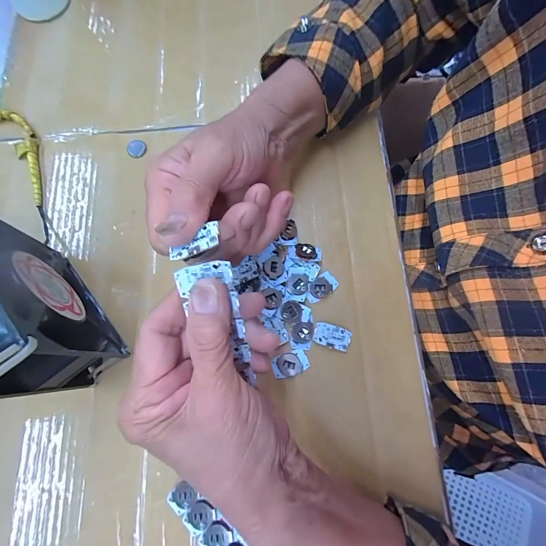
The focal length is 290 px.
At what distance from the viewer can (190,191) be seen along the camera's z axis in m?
0.157

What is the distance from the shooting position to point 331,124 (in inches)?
10.00

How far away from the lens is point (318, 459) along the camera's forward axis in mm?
235

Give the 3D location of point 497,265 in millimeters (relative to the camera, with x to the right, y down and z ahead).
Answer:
(155, -5, 198)

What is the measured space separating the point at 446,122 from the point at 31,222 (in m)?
0.385

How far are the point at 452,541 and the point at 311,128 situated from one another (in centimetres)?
30.8

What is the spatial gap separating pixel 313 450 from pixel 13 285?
0.244 m

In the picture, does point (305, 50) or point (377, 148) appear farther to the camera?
point (377, 148)

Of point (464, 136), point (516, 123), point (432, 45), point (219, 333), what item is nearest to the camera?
point (219, 333)

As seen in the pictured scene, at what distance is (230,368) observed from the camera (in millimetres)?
143

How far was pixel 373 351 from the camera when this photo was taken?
0.301 metres

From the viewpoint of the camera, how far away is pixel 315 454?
0.782ft

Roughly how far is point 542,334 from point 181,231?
22.9 cm

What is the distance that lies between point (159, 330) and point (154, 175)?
0.307 feet

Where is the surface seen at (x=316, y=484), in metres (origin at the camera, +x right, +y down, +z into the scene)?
(0.025, 0.122, 0.166)

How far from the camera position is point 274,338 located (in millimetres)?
163

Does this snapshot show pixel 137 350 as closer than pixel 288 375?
Yes

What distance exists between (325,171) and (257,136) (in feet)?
0.372

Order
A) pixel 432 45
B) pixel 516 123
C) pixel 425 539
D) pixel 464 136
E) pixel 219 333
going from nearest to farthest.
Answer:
pixel 219 333 → pixel 425 539 → pixel 516 123 → pixel 464 136 → pixel 432 45

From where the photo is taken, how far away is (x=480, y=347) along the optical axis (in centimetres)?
23.4

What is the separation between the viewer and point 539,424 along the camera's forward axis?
0.167 meters

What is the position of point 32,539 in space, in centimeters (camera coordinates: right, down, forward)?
(-18.2, 20.1, 21.7)

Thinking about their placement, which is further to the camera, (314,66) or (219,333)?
(314,66)
